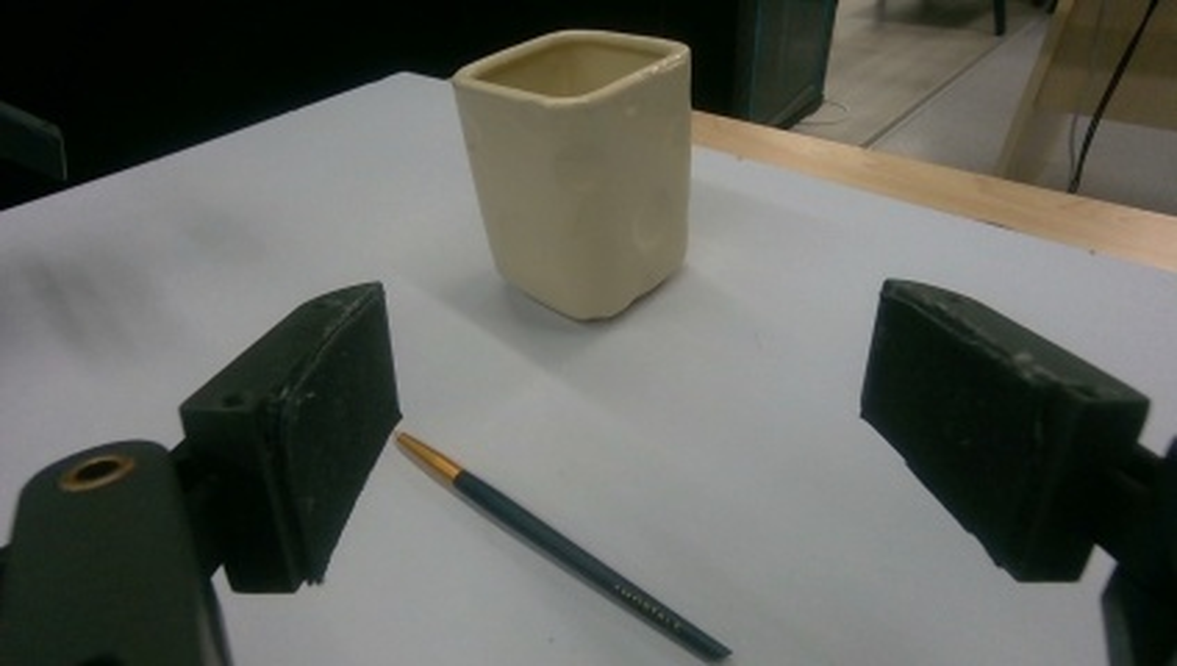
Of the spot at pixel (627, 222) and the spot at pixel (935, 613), the spot at pixel (627, 222) is higher.
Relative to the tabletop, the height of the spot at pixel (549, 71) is 9.4 centimetres.
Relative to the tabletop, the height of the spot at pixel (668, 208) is 4.6 centimetres.
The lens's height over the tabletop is 18.2 centimetres.
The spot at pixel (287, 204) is 0.0 centimetres above the tabletop.
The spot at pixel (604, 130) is 9.4 centimetres above the tabletop.
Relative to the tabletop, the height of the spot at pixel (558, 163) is 8.5 centimetres.
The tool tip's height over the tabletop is 10.4 centimetres.
